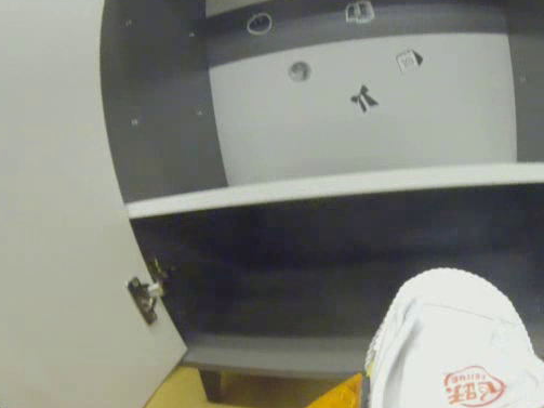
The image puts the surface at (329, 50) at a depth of 0.490 metres.
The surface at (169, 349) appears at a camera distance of 0.384 metres.
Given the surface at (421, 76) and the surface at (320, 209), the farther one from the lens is the surface at (320, 209).
